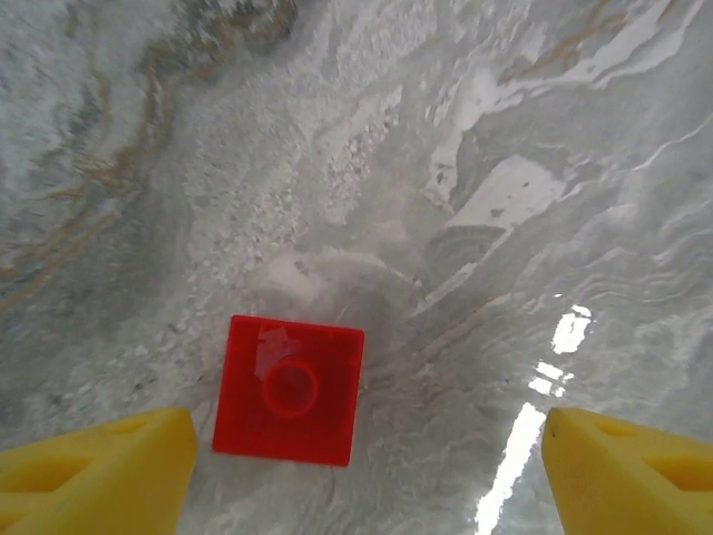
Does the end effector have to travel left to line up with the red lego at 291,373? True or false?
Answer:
true
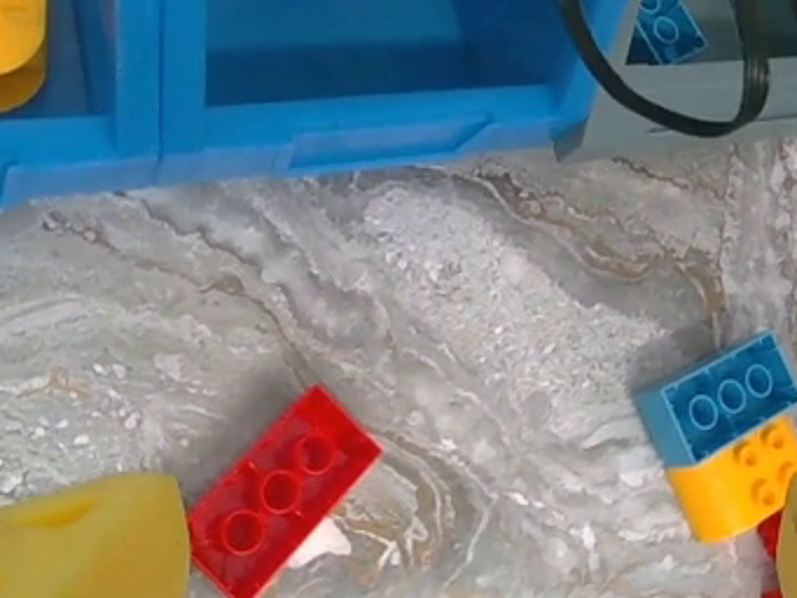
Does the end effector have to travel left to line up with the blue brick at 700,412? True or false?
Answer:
false
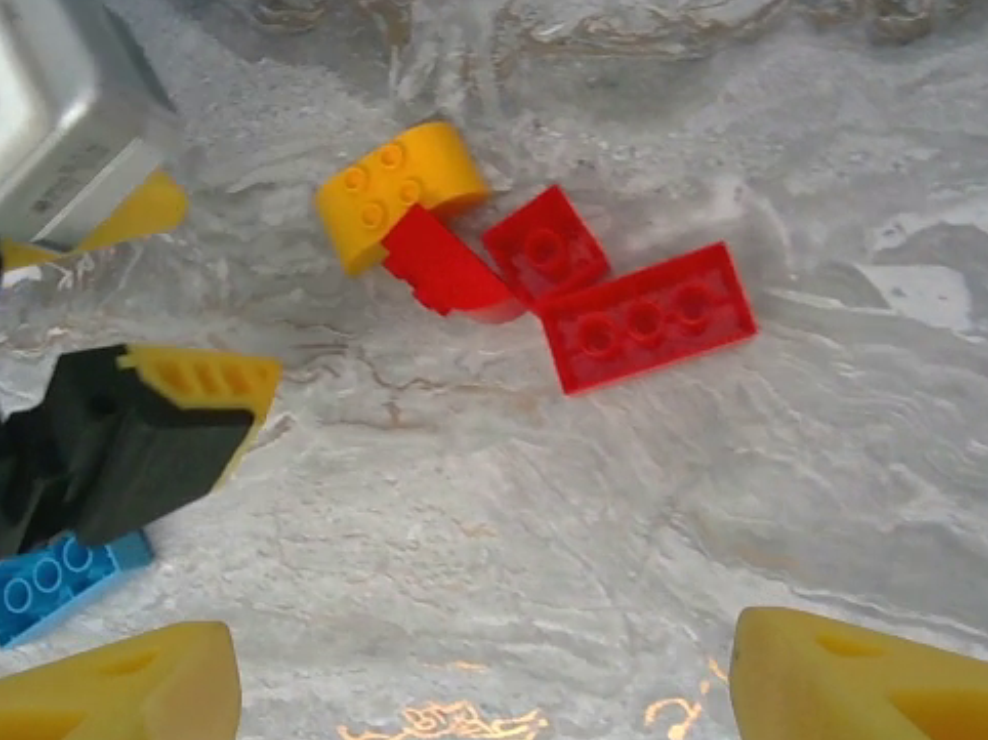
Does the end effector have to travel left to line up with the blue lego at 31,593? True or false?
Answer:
true
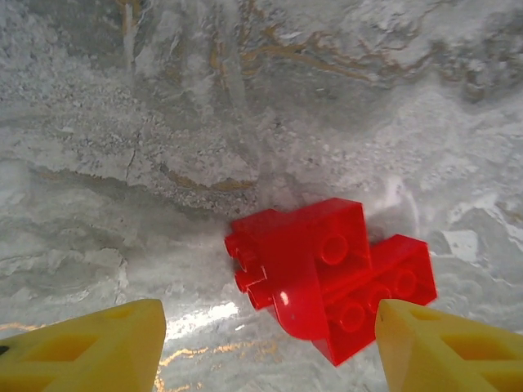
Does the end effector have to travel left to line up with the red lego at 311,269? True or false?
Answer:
false
